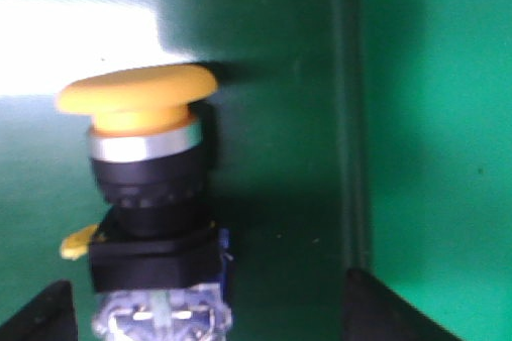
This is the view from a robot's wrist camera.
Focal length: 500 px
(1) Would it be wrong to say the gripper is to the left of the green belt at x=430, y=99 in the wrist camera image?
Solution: no
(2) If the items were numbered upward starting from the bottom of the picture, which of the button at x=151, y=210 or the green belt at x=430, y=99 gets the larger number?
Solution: the green belt
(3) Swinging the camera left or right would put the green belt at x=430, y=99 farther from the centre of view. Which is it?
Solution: left
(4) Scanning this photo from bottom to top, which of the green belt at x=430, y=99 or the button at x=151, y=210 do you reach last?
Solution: the green belt
